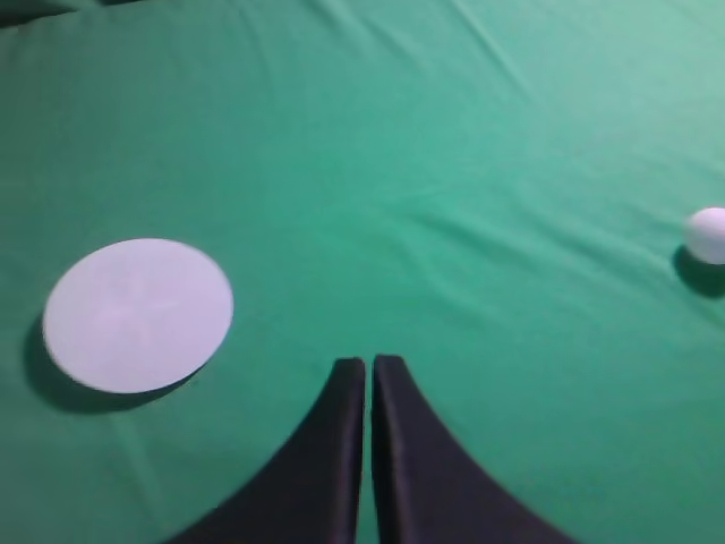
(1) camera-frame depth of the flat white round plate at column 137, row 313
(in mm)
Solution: 380 mm
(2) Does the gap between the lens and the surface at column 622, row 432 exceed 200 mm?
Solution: Yep
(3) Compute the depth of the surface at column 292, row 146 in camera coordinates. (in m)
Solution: 0.484 m
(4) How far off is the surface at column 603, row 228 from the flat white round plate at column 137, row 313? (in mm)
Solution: 344 mm
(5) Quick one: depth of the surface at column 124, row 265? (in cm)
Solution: 39.9 cm
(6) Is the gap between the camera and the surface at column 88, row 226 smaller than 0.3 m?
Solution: Nope
